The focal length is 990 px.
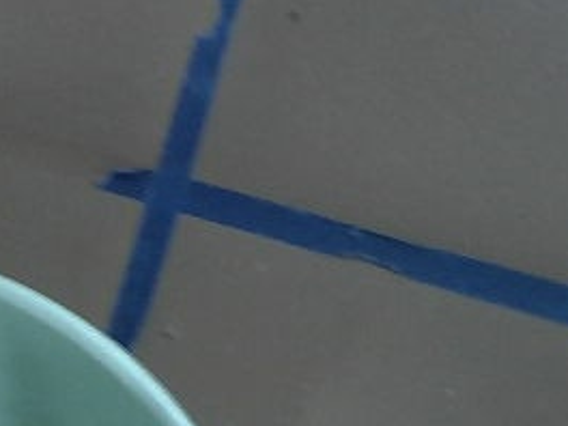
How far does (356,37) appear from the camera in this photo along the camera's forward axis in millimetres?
276

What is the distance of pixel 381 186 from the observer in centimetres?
27.0

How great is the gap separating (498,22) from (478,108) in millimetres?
25

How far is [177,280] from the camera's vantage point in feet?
0.89

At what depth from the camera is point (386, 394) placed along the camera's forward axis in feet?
0.86

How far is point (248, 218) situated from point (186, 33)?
0.06m

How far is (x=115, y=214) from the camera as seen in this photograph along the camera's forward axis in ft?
0.90

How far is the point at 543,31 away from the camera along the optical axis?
27.1 cm

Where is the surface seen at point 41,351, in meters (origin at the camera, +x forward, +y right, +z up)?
(0.189, -0.046, -0.027)

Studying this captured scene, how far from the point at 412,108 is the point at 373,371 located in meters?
0.07

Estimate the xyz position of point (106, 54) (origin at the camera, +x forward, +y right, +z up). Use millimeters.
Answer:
(282, -51, 46)

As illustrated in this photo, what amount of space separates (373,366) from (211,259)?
5.1 cm

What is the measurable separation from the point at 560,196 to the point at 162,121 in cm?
10.8

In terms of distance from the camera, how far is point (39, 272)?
275 mm

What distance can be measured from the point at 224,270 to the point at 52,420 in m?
0.08

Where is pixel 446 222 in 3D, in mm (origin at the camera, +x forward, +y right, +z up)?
(267, 42, -2)

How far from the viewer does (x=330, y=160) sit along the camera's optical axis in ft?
0.89

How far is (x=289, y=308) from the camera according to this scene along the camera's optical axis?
0.27 metres
